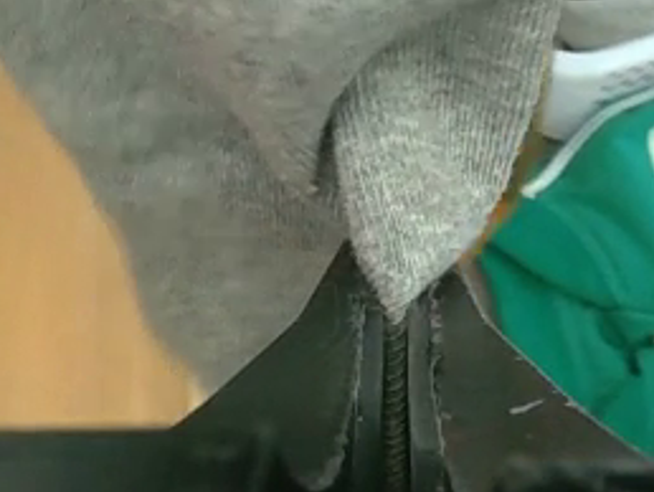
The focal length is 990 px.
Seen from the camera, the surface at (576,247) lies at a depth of 0.446 m.
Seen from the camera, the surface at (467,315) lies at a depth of 0.110 m.
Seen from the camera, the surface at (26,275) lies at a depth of 0.492 m.
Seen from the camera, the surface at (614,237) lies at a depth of 0.440 m.
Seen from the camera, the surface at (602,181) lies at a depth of 0.446 m.
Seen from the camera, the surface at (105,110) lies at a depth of 0.124 m.
